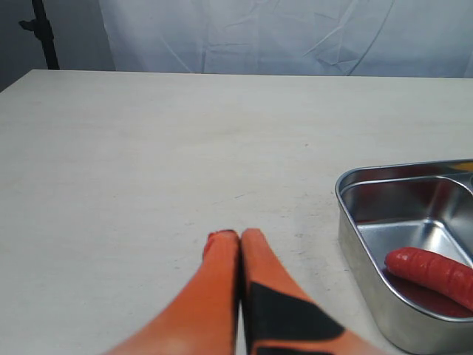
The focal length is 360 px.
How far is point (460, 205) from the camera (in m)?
0.34
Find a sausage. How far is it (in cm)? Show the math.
Location: (434, 271)
Opposite edges: (427, 287), (442, 256)
Size in pixels = √((442 − 427)² + (287 − 256)²) = 34 px
Physical size ≈ 2.8 cm
Depth = focal length × physical size ÷ size in pixels = 360 × 2.8 ÷ 34 = 29.6 cm
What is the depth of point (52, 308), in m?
0.29
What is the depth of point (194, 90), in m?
0.61
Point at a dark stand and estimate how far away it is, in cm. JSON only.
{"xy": [40, 26], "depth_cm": 66.2}
